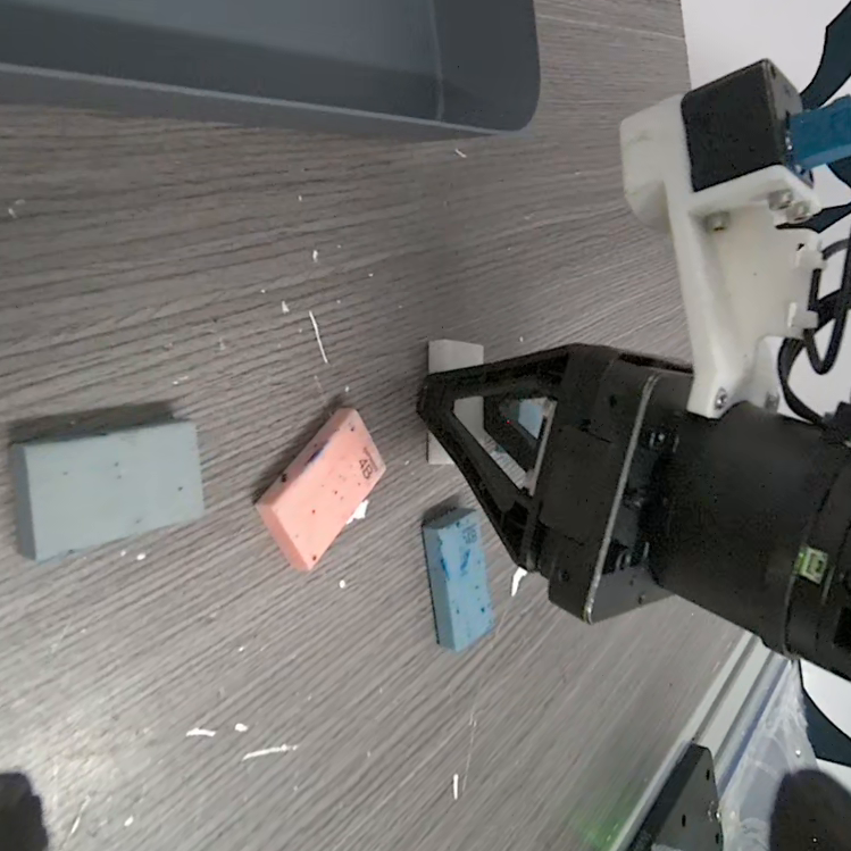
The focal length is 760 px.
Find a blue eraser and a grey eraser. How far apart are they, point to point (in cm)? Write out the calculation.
Blue eraser: pixel (452, 535), depth ≈ 28.7 cm
Grey eraser: pixel (103, 487), depth ≈ 18.3 cm
Gap across the image ≈ 9.7 cm
Depth gap = 28.7 - 18.3 = 10.4 cm
Distance = sqrt(gap across the image^2 + depth gap^2) = sqrt(9.7^2 + 10.4^2) = 14.2 cm
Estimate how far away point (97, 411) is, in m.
0.193
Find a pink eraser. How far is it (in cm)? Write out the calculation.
Location: (323, 487)
Opposite edges: (277, 542), (370, 438)
Size in the image = sqrt((370 - 277)^2 + (542 - 438)^2) = 140 px
Real size ≈ 4.6 cm
Depth = focal length * real size / size in the image = 760 * 4.6 / 140 = 25.0 cm
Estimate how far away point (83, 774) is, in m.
0.186
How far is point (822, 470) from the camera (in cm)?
18.7
